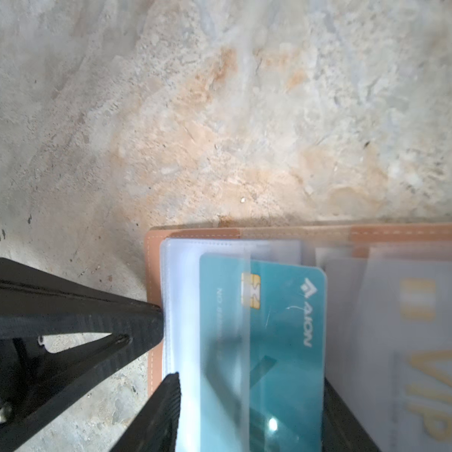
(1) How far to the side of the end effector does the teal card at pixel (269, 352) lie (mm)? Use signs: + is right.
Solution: 8
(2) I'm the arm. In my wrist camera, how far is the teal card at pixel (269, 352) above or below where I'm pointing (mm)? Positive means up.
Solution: 19
